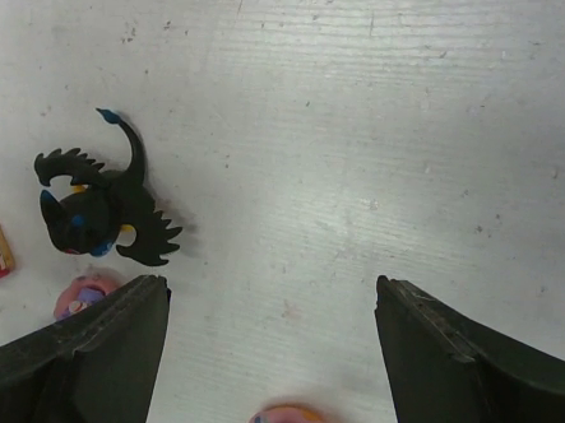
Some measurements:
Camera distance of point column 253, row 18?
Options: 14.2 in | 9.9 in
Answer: 9.9 in
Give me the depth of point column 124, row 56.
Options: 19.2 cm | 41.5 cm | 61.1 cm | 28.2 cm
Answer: 28.2 cm
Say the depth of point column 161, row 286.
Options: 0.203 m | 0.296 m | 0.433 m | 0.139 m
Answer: 0.139 m
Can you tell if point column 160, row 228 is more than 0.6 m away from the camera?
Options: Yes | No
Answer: No
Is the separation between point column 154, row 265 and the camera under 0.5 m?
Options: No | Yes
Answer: Yes
